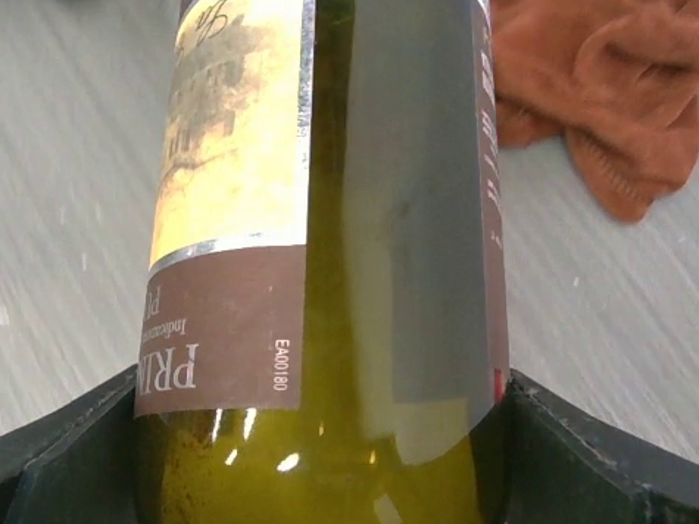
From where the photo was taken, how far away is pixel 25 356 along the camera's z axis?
0.375 meters

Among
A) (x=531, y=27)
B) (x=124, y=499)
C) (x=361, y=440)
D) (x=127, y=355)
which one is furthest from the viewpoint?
(x=531, y=27)

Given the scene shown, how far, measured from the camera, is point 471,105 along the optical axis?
125 mm

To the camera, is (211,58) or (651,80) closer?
(211,58)

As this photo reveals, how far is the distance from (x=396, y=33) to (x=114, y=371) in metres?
0.317

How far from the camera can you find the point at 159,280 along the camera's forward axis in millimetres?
115

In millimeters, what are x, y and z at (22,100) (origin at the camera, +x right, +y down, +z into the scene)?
(-219, -108, 427)

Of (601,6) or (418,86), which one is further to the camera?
(601,6)

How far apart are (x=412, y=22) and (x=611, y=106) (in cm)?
33.3

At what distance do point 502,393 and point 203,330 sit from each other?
0.181 ft

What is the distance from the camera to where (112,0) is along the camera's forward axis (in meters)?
0.455

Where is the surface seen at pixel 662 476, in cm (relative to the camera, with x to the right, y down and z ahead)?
(4.1, 2.8, 8.1)

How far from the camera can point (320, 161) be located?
0.354 ft

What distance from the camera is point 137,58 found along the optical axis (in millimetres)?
442

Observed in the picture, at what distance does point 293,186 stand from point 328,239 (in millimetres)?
11

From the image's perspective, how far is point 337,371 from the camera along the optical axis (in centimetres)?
9.7

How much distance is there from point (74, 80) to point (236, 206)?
1.262ft

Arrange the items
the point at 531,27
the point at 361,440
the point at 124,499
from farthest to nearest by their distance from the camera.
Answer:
the point at 531,27 > the point at 124,499 > the point at 361,440

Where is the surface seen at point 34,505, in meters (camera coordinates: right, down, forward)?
(-0.042, 0.033, 0.082)

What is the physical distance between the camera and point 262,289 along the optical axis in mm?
101

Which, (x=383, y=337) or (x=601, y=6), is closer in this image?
(x=383, y=337)

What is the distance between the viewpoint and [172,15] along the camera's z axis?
0.455 m

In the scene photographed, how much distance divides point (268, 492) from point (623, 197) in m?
0.381
